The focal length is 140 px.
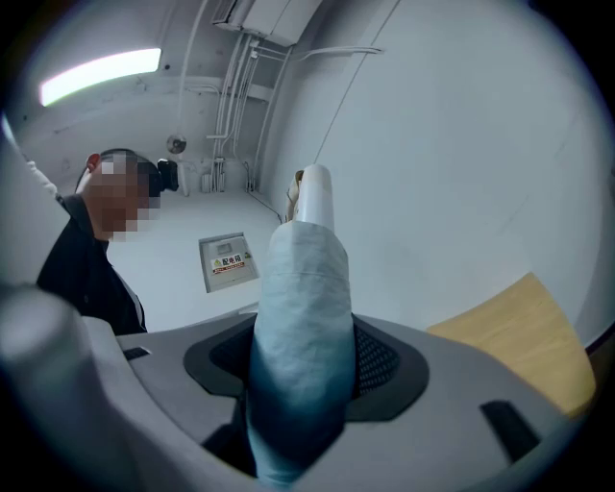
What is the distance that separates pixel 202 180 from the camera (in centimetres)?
154.9

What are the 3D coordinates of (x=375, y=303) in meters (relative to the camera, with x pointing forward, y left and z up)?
(0.925, -0.477, -0.415)

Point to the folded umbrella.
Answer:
(301, 317)

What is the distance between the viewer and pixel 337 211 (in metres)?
1.067

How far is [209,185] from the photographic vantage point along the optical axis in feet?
5.427

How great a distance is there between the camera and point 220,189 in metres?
1.791

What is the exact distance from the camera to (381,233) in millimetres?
815

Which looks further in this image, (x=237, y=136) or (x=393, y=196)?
(x=237, y=136)

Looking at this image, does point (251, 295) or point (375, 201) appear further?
point (251, 295)

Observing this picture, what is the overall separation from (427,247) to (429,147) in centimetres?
49.7

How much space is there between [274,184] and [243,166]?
1.696 feet

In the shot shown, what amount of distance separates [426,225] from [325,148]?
90.6cm

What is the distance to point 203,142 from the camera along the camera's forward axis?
1275mm

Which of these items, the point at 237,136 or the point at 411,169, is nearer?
the point at 411,169

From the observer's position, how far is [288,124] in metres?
1.299

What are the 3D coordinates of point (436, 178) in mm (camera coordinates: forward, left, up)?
(510, -607, 311)

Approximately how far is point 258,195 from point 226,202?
0.498 m

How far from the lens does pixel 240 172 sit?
1.785 meters
